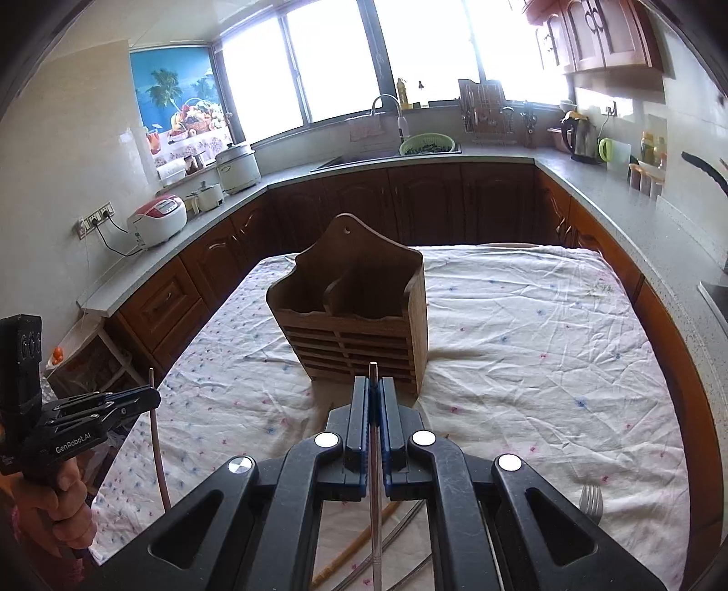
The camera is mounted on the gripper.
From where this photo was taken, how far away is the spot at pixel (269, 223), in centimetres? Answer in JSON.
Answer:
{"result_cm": 150}
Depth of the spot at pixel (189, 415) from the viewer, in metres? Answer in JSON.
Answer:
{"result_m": 0.33}
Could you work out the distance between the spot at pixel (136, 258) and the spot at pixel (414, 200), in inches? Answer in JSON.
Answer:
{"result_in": 57}
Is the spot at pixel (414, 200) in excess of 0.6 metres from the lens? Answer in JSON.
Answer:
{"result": true}
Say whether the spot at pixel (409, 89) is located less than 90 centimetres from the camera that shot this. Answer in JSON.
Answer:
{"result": false}
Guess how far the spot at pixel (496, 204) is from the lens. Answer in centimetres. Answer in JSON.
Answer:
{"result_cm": 117}
